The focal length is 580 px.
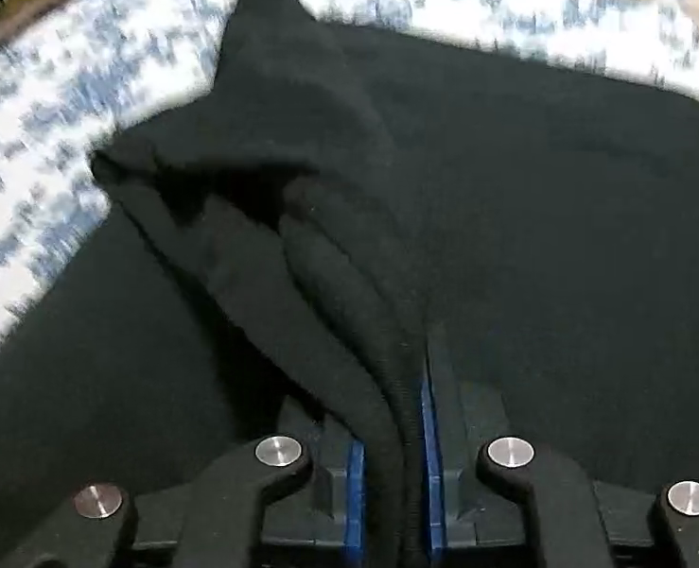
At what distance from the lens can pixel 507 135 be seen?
24.6cm

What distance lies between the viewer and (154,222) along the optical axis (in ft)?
0.78

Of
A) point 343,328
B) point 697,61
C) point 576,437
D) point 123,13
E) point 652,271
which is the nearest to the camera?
point 343,328

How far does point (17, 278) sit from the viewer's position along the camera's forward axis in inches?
9.47

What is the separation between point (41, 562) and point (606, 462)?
150 mm

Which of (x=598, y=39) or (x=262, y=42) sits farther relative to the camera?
(x=598, y=39)

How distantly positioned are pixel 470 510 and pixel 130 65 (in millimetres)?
358

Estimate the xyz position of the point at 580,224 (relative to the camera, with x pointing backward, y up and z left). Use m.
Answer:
(-0.210, 0.021, -0.088)

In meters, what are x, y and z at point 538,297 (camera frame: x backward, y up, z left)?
(-0.193, -0.006, -0.064)

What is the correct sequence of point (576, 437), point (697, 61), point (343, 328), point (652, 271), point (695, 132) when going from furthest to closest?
point (697, 61) > point (695, 132) > point (652, 271) > point (576, 437) > point (343, 328)

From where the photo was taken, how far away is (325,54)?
23.7cm

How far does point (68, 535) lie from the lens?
7.0 centimetres

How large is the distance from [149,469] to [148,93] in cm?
23.2

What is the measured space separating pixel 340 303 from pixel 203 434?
0.08m

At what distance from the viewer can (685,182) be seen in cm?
21.5

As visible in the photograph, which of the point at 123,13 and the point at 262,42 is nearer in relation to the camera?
the point at 262,42

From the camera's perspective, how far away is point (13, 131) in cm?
31.6

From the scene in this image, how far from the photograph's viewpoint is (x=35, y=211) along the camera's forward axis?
0.880ft

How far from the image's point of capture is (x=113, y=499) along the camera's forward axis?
78 mm

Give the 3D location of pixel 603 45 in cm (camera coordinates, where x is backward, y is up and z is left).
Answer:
(-31.0, 14.2, -15.5)

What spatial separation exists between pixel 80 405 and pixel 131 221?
9.1cm

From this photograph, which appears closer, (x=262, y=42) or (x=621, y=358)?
(x=621, y=358)

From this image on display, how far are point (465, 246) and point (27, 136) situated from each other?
0.27 meters
